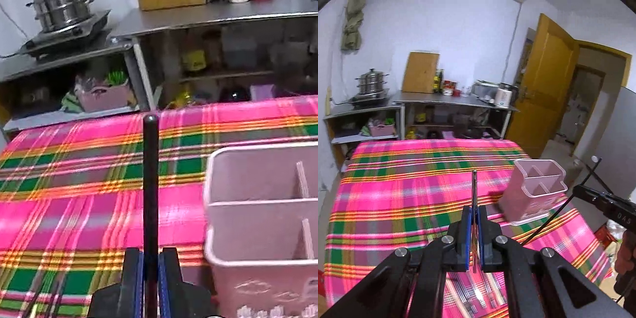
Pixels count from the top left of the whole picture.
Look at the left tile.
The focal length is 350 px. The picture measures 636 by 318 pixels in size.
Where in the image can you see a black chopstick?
[150,184]

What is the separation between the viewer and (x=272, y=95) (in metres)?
1.44

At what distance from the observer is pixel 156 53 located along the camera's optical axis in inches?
60.15

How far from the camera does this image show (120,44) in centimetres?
125.3

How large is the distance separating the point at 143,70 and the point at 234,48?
48.7cm

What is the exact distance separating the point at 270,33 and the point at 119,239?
1389mm

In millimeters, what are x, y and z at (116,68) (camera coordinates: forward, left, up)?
(1368, 172, 369)

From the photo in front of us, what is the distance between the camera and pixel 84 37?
1266 millimetres

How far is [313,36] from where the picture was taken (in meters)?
1.40

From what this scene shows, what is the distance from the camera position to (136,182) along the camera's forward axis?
0.50 metres

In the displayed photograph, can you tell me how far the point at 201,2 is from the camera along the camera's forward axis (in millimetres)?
1453

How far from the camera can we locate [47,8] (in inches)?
52.26

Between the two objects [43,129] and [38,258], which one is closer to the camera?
[38,258]

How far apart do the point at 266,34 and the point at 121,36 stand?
698mm

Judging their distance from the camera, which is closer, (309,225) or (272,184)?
(309,225)

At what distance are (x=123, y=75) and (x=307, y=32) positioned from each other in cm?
88.1

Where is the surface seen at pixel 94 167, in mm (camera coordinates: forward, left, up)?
(563, 106, -14)

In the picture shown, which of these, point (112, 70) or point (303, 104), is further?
point (112, 70)
